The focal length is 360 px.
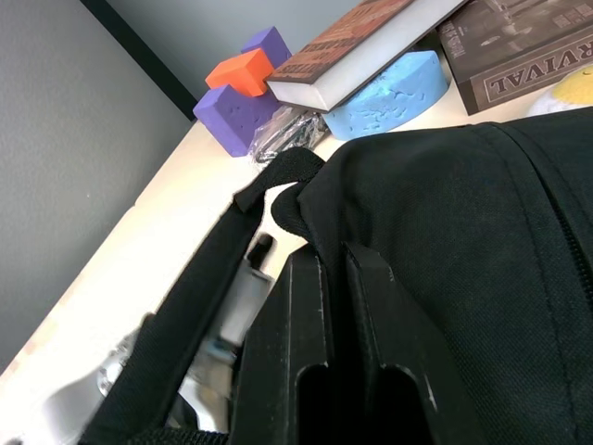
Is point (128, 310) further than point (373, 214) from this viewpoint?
Yes

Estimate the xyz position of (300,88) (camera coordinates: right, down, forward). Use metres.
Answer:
(0.007, -0.146, 0.399)

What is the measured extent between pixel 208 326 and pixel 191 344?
1.3cm

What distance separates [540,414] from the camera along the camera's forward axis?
2.88 inches

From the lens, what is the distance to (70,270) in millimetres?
673

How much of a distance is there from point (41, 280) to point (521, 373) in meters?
0.760

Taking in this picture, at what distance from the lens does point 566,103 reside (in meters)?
0.230

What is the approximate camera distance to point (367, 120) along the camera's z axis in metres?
0.391

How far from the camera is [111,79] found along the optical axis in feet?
2.436

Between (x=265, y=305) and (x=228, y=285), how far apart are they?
0.040 m

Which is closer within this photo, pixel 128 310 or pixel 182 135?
pixel 128 310

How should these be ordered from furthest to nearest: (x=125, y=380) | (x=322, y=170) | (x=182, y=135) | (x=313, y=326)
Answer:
(x=182, y=135)
(x=322, y=170)
(x=125, y=380)
(x=313, y=326)

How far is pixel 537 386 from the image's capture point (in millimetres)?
76

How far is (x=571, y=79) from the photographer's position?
240 millimetres

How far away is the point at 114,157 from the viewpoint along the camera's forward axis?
72.0cm

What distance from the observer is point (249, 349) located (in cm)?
6.3

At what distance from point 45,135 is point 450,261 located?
739mm

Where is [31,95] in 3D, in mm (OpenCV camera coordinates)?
(-454, -217, 621)

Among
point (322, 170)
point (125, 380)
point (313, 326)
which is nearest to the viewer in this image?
point (313, 326)

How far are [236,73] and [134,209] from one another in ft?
1.066

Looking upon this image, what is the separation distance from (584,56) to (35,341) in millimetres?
735

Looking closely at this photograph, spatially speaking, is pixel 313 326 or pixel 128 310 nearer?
pixel 313 326

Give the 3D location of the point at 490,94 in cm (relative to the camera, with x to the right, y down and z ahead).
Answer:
(17.4, -11.3, 31.8)
